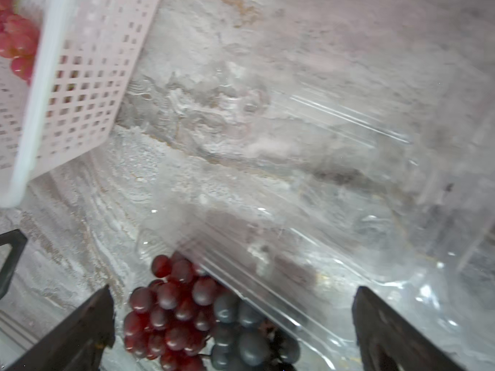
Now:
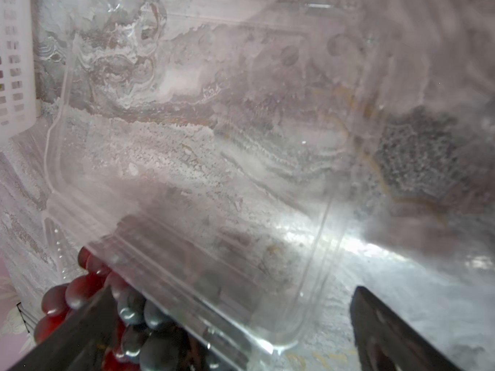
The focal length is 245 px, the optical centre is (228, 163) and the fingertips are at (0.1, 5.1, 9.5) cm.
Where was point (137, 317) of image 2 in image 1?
[231, 317]
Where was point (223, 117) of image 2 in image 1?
[300, 179]
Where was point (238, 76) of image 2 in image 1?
[319, 156]
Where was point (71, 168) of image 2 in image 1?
[132, 184]
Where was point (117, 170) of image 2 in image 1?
[185, 196]
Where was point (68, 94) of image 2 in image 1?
[150, 127]
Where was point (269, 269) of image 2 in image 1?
[313, 290]
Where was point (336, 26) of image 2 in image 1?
[394, 148]
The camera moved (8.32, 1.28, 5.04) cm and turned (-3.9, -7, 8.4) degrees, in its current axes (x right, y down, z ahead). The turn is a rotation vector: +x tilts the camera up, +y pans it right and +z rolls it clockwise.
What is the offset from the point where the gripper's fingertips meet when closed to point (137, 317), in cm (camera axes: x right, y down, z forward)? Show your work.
Match in image 1: (231, 317)
Lens distortion: small
With the camera's turn undone = (231, 317) rotated by (3.9, 7, -8.4) degrees = (281, 293)
Shift in x = 281 - 137 = 144 px
Pixels from centre = 281 - 228 = 53 px
Depth = (focal length * move right - pixels from centre * move ahead) / shift = (245 * 8.32 - 53 * 5.04) / 144 = (2038.4 - 267.12) / 144 = 1771.28 / 144 = 12.3 cm
Right of the camera: about -4.6 cm
Down from the camera: about 7.3 cm
From the fingertips = (right, down, depth) - fingertips = (-4.6, 7.3, 12.3) - (0.1, 5.1, 9.5) = (-4.7, 2.2, 2.8) cm
Would the fingertips close on that exact spot? no
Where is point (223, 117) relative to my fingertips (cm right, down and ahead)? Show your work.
Match in image 1: (300, 179)
Lens distortion: small
With the camera's turn undone = (300, 179) rotated by (3.9, 7, -8.4) degrees = (334, 149)
Shift in x = 334 - 223 = 111 px
Pixels from centre = 334 - 228 = 106 px
Depth = (focal length * move right - pixels from centre * move ahead) / shift = (245 * 8.32 - 106 * 5.04) / 111 = (2038.4 - 534.24) / 111 = 1504.16 / 111 = 13.6 cm
Right of the camera: about -0.2 cm
Down from the camera: about -2.4 cm
From the fingertips = (right, down, depth) - fingertips = (-0.2, -2.4, 13.6) - (0.1, 5.1, 9.5) = (-0.3, -7.5, 4.1) cm
Would the fingertips close on that exact spot? no
